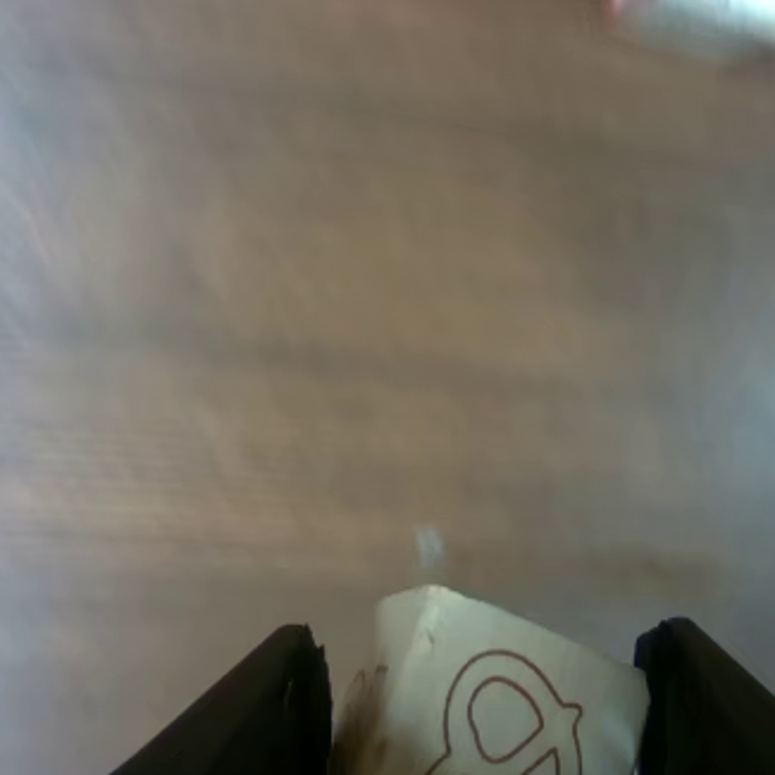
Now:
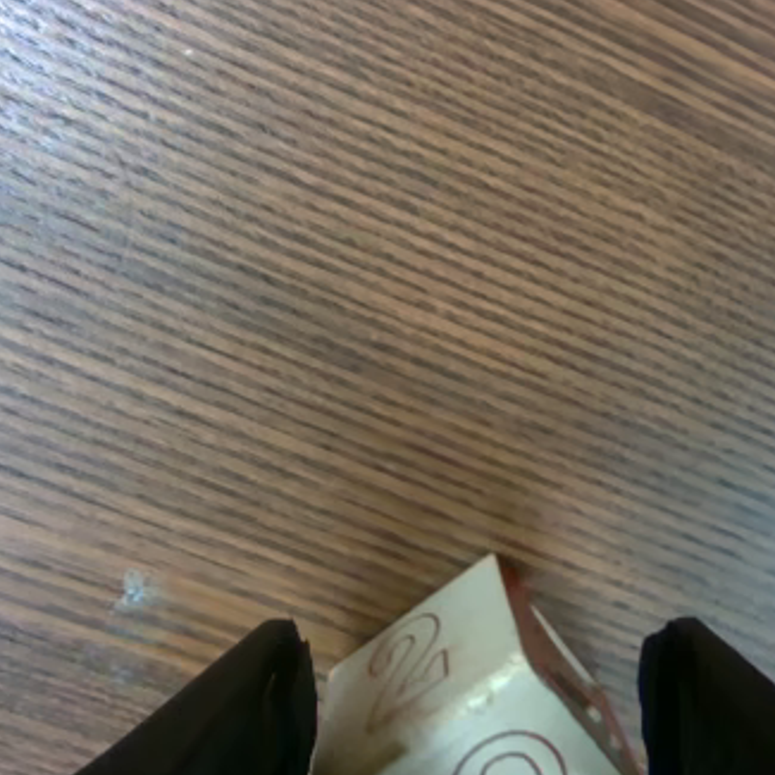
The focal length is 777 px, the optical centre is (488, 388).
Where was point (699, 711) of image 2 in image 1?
on the gripper
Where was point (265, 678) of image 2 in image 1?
on the gripper
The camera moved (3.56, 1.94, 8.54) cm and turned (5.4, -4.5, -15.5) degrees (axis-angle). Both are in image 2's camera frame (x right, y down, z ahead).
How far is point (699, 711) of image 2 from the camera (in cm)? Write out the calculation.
Same point in image 1: it moves with the camera, so can't triangulate
Depth ≈ 7.9 cm
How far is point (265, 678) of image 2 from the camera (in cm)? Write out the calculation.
Same point in image 1: it moves with the camera, so can't triangulate
Depth ≈ 8.0 cm
